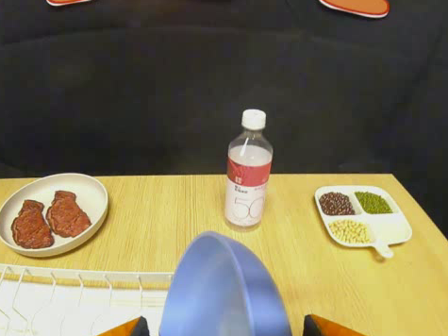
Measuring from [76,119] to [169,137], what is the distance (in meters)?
0.21

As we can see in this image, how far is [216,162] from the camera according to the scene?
650mm

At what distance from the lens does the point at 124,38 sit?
503 millimetres

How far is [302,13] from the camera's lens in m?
0.48

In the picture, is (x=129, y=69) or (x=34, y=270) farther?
(x=129, y=69)

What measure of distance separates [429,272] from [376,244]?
0.10 metres

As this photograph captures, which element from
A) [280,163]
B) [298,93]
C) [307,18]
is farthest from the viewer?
[280,163]

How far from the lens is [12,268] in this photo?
28.2 cm

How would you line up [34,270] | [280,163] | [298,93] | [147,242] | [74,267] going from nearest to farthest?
1. [34,270]
2. [74,267]
3. [147,242]
4. [298,93]
5. [280,163]

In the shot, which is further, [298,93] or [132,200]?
[298,93]

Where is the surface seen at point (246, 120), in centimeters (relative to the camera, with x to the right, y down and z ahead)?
(2.6, -6.7, 37.0)

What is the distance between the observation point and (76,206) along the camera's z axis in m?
0.45

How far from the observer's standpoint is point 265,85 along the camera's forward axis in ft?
1.85

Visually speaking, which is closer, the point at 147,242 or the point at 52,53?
the point at 147,242

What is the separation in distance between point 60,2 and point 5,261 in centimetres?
52.7

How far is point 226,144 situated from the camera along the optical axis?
629 millimetres

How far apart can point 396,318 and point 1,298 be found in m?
0.51

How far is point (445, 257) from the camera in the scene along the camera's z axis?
38.1cm

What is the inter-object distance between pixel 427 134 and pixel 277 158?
14.53 inches

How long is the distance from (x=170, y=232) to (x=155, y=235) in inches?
0.90

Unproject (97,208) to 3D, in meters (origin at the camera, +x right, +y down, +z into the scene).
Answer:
(-0.200, 0.071, 0.456)

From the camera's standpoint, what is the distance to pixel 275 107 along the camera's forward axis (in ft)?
1.93

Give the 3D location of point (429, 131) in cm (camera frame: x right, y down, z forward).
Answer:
(47.5, -11.0, 60.0)
